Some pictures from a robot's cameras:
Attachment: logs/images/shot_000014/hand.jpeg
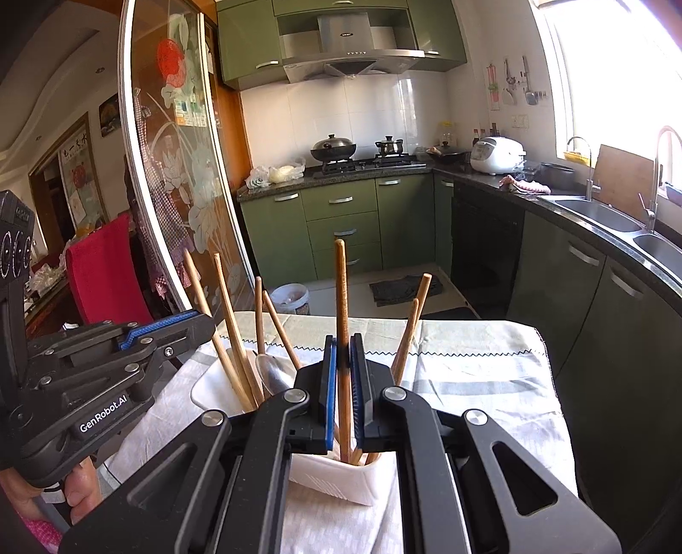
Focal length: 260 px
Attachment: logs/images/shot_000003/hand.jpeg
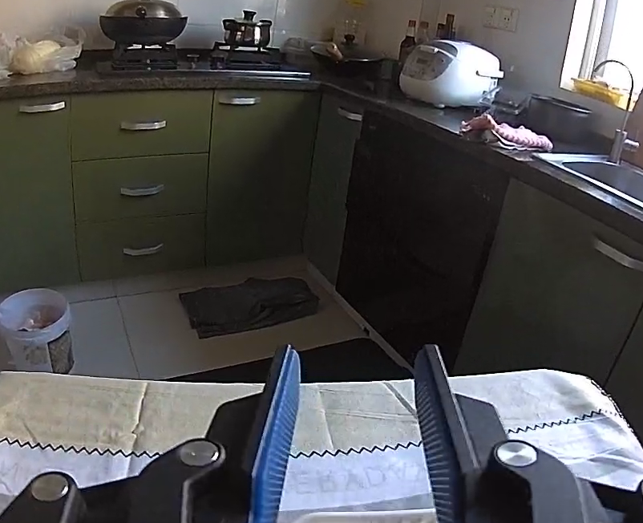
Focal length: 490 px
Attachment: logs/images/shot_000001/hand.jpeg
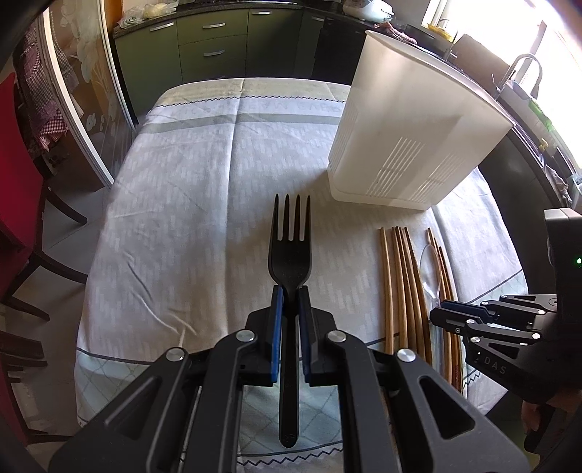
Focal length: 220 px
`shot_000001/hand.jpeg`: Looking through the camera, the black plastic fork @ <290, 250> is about 13.1cm away.
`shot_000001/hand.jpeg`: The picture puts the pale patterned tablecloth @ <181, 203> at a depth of 19.8cm.
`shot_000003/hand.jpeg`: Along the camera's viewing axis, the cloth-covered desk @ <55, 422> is 34.5cm out.
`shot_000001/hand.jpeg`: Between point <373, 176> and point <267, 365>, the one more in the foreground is point <267, 365>.
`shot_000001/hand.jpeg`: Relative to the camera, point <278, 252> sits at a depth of 13.1cm.
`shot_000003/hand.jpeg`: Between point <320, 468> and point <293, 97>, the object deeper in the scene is point <293, 97>.
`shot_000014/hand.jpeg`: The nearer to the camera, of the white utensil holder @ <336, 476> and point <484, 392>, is the white utensil holder @ <336, 476>.
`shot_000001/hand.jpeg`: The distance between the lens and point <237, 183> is 21.5cm.
